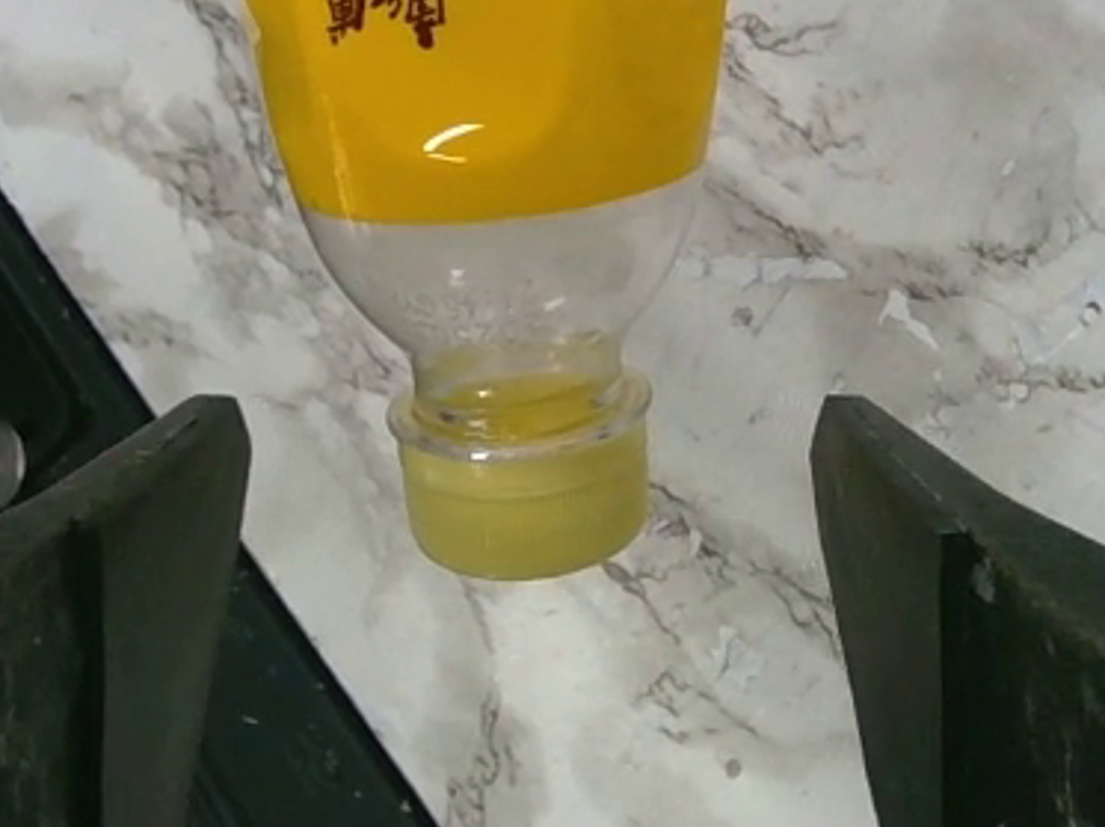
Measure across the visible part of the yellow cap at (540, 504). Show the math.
True size ~ 2.7 cm
Edge pixels: (411, 516), (647, 495)
Size in the image = sqrt((647 - 411)**2 + (516 - 495)**2) = 237 px
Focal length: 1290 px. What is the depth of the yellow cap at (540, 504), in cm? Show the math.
Depth = focal length * true size / size in the image = 1290 * 2.7 / 237 = 14.7 cm
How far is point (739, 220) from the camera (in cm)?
33.6
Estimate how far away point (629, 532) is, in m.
0.147
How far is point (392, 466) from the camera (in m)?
0.353
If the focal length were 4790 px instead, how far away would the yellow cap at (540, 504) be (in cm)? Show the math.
Depth = focal length * true size / size in the image = 4790 * 2.7 / 237 = 54.6 cm
